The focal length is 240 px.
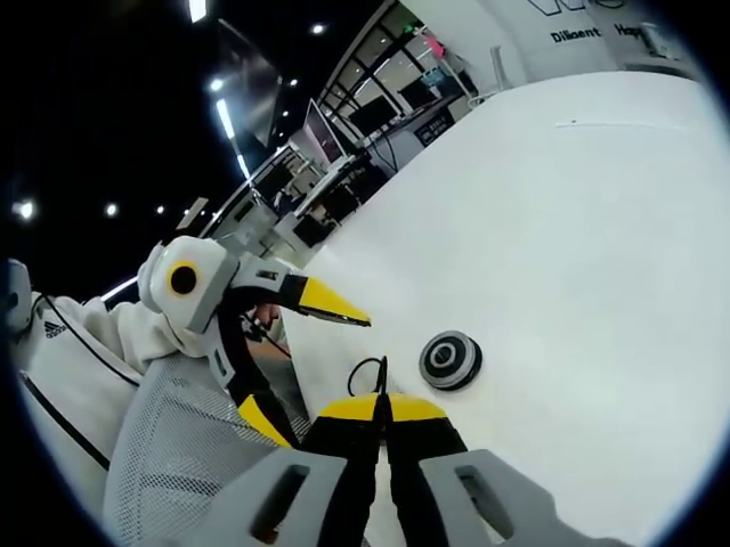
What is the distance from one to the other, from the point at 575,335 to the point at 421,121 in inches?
87.70

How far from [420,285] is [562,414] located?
0.18 m

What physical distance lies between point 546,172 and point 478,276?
0.18 metres

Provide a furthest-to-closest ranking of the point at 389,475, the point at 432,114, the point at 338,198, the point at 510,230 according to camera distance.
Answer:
the point at 338,198
the point at 432,114
the point at 510,230
the point at 389,475

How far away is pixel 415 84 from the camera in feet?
7.73

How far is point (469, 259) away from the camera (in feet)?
0.74

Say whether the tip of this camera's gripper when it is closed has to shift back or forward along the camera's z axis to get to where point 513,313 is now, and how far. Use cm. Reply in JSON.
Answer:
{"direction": "forward", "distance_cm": 2.9}

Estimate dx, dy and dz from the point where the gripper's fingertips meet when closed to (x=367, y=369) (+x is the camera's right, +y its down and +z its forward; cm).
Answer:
(-1.2, 2.2, 9.1)

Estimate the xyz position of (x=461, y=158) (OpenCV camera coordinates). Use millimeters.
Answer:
(172, -245, 422)

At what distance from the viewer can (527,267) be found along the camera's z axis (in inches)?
6.70

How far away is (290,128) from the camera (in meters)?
4.26

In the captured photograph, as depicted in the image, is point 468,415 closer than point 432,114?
Yes

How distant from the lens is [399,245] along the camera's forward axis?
1.112 ft

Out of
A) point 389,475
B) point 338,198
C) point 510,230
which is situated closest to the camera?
point 389,475

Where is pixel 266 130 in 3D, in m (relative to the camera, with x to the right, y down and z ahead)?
(-0.422, -0.580, 0.732)

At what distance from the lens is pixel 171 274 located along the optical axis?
129 mm

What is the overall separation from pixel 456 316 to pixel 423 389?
6.5 cm

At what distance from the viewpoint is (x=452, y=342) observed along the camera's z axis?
15.5 cm

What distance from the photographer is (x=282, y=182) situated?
3362mm

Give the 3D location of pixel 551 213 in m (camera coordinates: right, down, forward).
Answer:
(0.170, -0.065, 0.183)

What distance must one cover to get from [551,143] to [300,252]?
4.03m

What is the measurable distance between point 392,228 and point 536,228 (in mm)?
245

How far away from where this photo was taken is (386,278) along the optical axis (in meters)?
0.30

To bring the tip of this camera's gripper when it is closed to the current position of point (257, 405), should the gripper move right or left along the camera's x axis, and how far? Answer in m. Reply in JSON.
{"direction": "left", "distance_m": 0.086}

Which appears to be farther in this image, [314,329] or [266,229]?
[266,229]

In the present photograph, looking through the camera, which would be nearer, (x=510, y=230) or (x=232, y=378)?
(x=232, y=378)

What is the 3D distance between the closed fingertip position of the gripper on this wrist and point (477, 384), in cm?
6.5
